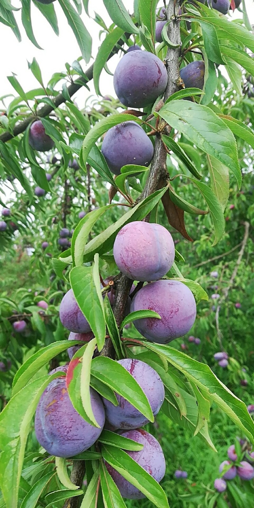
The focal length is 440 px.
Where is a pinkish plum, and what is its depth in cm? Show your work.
Pixel: (143, 459)
Edges: (126, 497), (152, 436)
Size in the image = √((152 − 126)² + (497 − 436)²) = 66 px
True size ≈ 4.6 cm
Distance = focal length × true size / size in the image = 440 × 4.6 / 66 = 30.7 cm
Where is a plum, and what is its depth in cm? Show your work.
Pixel: (65, 420)
Edges: (50, 373), (76, 454)
Size in the image = √((76 − 50)² + (454 − 373)²) = 85 px
True size ≈ 5.5 cm
Distance = focal length × true size / size in the image = 440 × 5.5 / 85 = 28.5 cm
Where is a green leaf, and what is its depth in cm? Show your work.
Pixel: (90, 297)
Edges: (83, 266), (101, 349)
Size in the image = √((101 − 83)² + (349 − 266)²) = 85 px
True size ≈ 4.9 cm
Distance = focal length × true size / size in the image = 440 × 4.9 / 85 = 25.4 cm
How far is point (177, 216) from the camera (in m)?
0.37
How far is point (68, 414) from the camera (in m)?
0.28
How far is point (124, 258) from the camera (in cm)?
30.0
